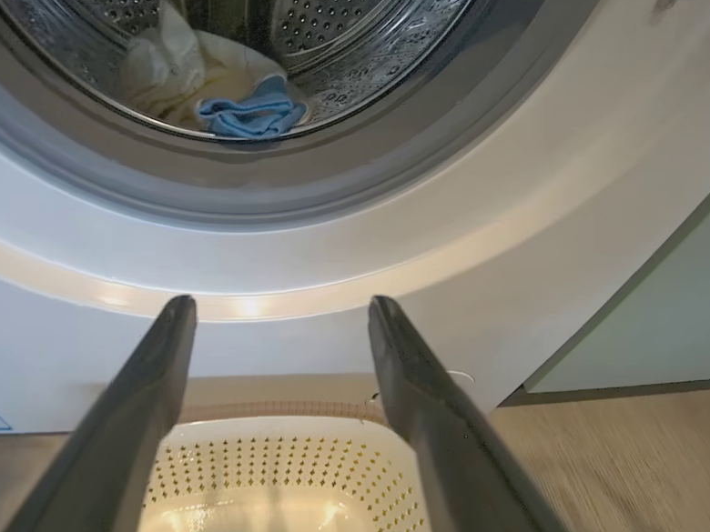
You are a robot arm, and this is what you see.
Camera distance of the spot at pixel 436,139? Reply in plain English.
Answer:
I'd estimate 256 millimeters.
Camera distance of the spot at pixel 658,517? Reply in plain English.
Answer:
I'd estimate 548 millimeters.
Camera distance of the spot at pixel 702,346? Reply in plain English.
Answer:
I'd estimate 506 millimeters.
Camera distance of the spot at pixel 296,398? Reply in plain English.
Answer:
I'd estimate 436 millimeters.
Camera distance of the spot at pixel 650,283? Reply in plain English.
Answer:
I'd estimate 383 millimeters.
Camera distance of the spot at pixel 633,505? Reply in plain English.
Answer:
I'd estimate 552 millimeters.
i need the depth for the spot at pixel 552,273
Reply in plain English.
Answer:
345 millimeters.
